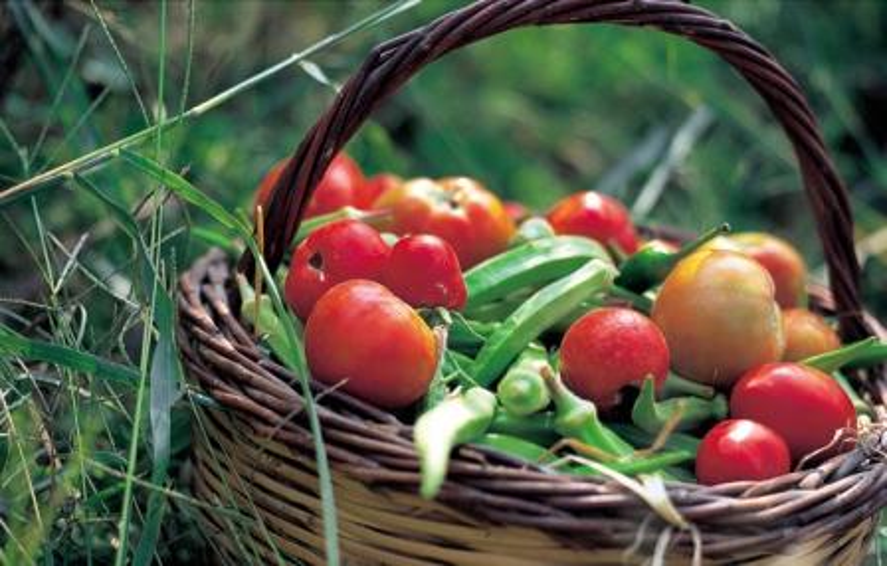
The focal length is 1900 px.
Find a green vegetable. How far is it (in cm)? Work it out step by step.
Pixel: (539, 317)
Edge pixels: (472, 373), (608, 264)
Size in the image = sqrt((608 - 472)**2 + (373 - 264)**2) = 174 px
Real size ~ 9.1 cm
Distance = focal length * real size / size in the image = 1900 * 9.1 / 174 = 99.4 cm
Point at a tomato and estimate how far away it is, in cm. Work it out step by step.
Pixel: (450, 216)
Edge pixels: (383, 194), (511, 234)
Size in the image = sqrt((511 - 383)**2 + (234 - 194)**2) = 134 px
Real size ~ 7.7 cm
Distance = focal length * real size / size in the image = 1900 * 7.7 / 134 = 109.2 cm
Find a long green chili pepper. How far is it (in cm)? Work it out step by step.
Pixel: (527, 268)
Edge pixels: (468, 289), (596, 242)
Size in the image = sqrt((596 - 468)**2 + (289 - 242)**2) = 136 px
Real size ~ 7.5 cm
Distance = focal length * real size / size in the image = 1900 * 7.5 / 136 = 104.8 cm
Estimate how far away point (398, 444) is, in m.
0.87
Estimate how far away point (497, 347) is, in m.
0.97
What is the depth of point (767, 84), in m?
1.02
